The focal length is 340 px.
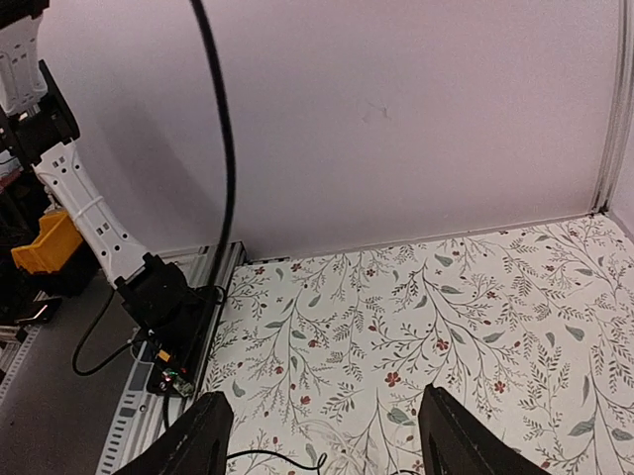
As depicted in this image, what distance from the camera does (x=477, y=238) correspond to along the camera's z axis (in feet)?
1.671

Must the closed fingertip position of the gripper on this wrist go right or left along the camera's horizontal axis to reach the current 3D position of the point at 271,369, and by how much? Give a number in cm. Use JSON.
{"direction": "left", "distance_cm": 6.1}

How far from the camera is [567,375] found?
29.7 cm

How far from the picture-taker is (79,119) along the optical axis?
486 mm

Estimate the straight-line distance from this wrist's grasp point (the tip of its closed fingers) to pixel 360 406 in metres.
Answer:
0.291

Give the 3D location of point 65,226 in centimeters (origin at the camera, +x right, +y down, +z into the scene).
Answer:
(-53.6, -2.1, 58.0)

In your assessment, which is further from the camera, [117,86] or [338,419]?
[117,86]

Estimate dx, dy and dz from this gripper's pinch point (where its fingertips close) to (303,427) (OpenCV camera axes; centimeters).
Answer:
(-1.8, 16.2, 24.4)

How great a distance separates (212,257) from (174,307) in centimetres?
22.0

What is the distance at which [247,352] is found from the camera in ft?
1.423

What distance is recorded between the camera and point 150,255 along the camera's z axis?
14.92 inches

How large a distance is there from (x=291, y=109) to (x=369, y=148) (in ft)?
0.438

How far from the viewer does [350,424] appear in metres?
0.330

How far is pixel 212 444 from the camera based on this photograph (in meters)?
0.083

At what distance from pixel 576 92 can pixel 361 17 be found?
14.54 inches

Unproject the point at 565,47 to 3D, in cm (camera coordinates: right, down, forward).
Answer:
(37.9, -29.0, 36.5)

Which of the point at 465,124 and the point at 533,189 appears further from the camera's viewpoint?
the point at 533,189

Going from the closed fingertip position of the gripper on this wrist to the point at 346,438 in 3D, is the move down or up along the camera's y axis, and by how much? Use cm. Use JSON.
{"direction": "down", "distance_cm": 16.5}

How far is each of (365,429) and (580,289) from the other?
1.163ft

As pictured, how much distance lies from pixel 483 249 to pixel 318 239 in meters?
0.295

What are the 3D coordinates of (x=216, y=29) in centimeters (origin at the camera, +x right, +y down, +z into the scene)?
(-14.4, -29.2, 40.2)

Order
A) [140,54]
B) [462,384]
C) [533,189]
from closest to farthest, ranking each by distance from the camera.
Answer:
[462,384] < [140,54] < [533,189]

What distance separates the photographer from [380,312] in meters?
0.444

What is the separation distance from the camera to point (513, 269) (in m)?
0.442

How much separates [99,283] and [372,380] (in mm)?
607

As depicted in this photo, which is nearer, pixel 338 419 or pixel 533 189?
pixel 338 419

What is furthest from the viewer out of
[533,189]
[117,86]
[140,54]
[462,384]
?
[533,189]
